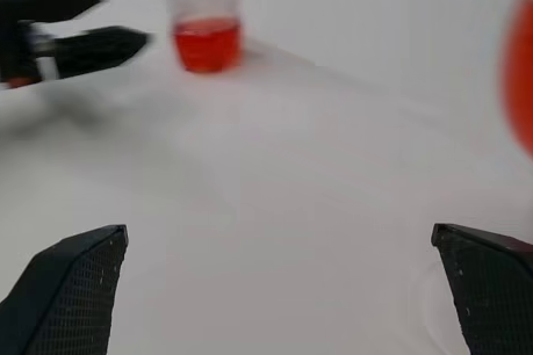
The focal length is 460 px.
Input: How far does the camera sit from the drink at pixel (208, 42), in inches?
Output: 15.4
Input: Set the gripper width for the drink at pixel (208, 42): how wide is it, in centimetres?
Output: 5.7
